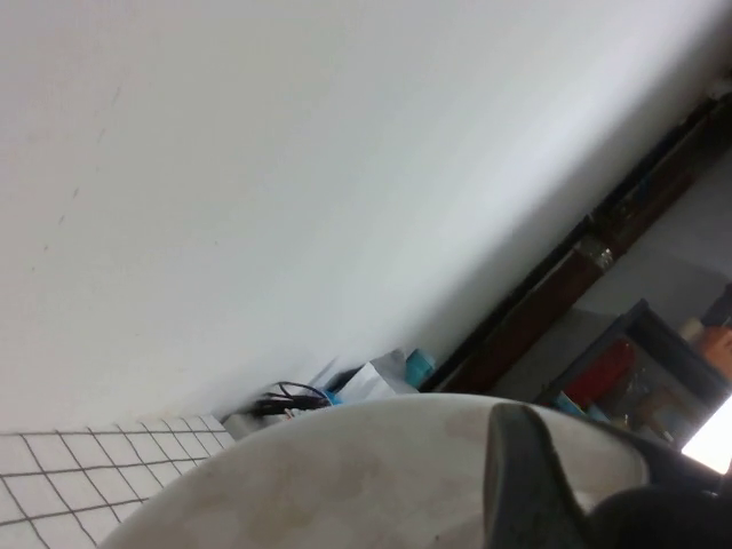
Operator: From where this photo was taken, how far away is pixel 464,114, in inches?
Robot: 28.6 inches
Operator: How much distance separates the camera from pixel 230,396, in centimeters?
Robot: 86.1 centimeters
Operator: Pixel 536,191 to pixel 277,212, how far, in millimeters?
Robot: 673 millimeters
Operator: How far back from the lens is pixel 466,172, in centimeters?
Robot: 85.4 centimeters
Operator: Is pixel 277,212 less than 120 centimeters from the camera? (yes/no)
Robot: yes
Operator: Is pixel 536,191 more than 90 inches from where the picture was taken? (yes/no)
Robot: no
